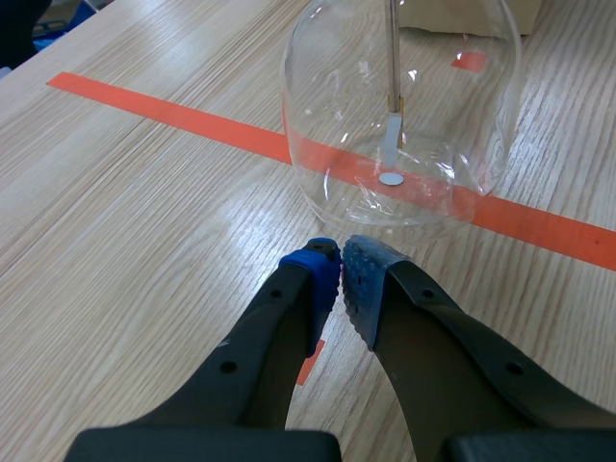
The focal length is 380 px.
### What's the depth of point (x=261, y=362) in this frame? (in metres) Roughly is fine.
0.07

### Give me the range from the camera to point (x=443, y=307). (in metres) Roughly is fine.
0.08

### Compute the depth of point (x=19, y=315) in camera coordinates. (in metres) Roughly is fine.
0.20

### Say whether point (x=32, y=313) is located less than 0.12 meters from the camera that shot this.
no

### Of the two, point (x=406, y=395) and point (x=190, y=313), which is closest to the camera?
point (x=406, y=395)

